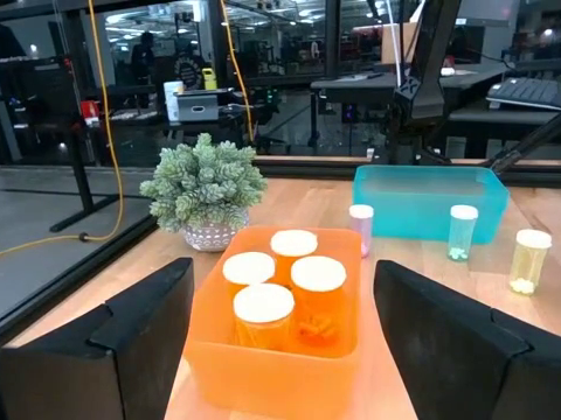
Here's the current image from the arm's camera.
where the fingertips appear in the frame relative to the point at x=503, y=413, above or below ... above
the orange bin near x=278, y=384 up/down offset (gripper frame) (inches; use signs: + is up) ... -5
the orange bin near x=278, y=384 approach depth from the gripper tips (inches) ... 4
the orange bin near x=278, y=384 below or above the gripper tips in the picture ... below
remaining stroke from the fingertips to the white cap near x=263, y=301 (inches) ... 6
